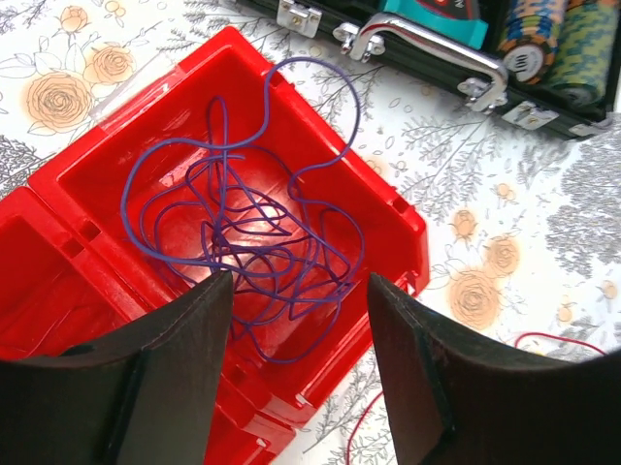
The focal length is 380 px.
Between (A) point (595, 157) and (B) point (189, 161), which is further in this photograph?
(A) point (595, 157)

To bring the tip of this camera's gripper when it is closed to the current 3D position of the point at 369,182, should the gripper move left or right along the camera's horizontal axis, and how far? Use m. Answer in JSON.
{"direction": "right", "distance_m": 0.034}

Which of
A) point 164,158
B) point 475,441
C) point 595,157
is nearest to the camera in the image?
point 475,441

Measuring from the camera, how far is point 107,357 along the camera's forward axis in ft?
0.21

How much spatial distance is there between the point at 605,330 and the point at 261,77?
1.045 feet

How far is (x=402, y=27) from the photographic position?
8.92 inches

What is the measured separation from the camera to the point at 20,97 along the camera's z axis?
0.775 ft

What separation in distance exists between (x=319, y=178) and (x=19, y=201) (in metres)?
0.14

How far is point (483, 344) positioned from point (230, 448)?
167 mm

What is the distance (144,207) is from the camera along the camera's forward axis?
23.7 centimetres

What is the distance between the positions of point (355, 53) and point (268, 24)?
7.1 cm

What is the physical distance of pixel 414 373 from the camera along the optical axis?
85 mm

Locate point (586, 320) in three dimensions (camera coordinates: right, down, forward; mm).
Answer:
(221, 66, 293)

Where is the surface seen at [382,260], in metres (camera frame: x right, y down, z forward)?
(0.050, 0.015, 0.238)

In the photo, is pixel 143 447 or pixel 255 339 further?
pixel 255 339

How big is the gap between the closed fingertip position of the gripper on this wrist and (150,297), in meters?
0.07

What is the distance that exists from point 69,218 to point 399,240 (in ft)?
0.52

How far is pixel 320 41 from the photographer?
278 mm

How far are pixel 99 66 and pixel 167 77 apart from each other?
10.8cm

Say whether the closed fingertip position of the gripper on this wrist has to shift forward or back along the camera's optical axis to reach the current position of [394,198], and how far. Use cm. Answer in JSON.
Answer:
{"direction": "forward", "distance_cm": 4.1}

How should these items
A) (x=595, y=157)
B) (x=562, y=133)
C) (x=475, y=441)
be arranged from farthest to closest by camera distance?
(x=595, y=157) > (x=562, y=133) > (x=475, y=441)

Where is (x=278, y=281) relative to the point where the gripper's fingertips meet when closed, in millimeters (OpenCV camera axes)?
(-14, 12, 99)

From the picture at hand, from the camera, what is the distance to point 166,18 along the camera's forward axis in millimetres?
260

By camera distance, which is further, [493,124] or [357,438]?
[493,124]

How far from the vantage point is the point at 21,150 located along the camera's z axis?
233 millimetres

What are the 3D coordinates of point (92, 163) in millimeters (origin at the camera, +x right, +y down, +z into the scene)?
(-94, -33, 169)

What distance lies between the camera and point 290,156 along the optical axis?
22.4cm
